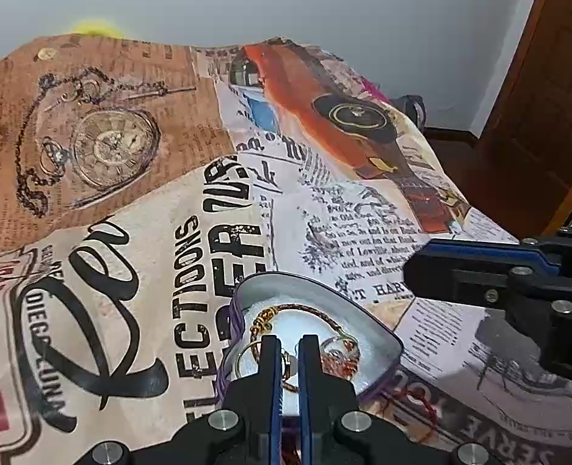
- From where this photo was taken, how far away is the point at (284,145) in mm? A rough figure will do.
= 442
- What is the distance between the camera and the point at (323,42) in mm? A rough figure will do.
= 1441
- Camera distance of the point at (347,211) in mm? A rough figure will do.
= 336
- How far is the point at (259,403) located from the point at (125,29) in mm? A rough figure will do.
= 1401
